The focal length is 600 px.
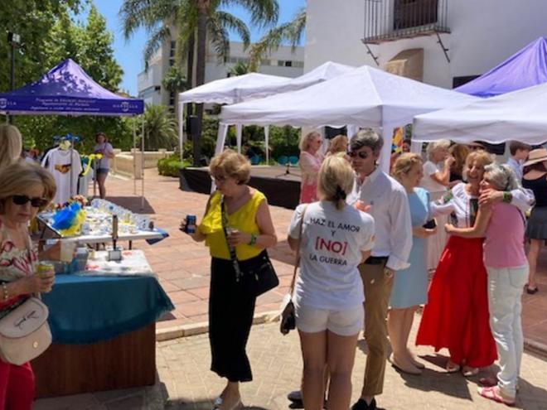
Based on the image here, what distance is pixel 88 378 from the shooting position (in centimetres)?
377

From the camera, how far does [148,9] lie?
83.0 feet

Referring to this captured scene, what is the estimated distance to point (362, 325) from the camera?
3.16 m

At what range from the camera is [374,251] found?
3.68 meters

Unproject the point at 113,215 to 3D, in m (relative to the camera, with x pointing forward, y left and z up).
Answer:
(5.11, 1.37, -0.09)

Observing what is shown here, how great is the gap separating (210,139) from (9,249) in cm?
2529

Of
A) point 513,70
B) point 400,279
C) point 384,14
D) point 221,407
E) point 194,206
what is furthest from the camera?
point 384,14

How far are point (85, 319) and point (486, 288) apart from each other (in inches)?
109

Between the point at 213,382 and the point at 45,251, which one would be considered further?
the point at 213,382

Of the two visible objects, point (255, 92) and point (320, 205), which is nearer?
point (320, 205)

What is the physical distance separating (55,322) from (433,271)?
4904 millimetres

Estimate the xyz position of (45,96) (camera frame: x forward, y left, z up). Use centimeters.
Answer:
(937, 361, 173)

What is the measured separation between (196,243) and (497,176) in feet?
18.0

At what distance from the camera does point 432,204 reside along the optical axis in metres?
4.82

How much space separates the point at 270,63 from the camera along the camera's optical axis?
5202cm

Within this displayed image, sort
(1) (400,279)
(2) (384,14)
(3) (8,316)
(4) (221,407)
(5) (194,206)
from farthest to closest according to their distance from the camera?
(2) (384,14)
(5) (194,206)
(1) (400,279)
(4) (221,407)
(3) (8,316)

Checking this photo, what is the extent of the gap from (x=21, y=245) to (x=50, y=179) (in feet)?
0.98

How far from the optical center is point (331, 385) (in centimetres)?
320

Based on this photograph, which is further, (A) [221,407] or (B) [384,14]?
(B) [384,14]

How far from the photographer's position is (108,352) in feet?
12.5

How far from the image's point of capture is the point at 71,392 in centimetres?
373

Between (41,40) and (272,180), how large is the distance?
5.61 m

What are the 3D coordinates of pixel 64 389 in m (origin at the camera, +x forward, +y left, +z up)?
(3.71, 1.31, -1.16)
